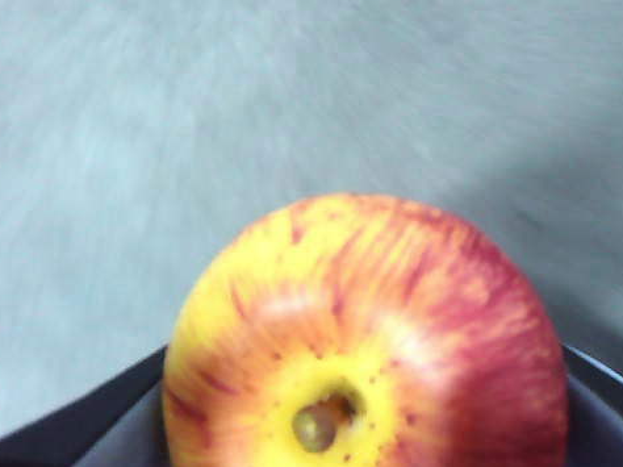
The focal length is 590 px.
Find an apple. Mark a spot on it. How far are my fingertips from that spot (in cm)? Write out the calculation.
Where the fingertips would meet: pixel (368, 344), depth ≈ 13.4 cm
Apple: pixel (366, 376), depth ≈ 8.4 cm
Ahead = object depth − fingertip depth = 8.4 − 13.4 = -5.0 cm
Right of the fingertips ≈ 0.0 cm
Down from the fingertips ≈ -0.5 cm
Total distance = √(ahead² + right² + down²) = √((-5.0)² + 0.0² + (-0.5)²) = 5.0 cm
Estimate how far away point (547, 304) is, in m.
0.24
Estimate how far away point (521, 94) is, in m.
0.24
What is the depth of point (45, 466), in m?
0.07
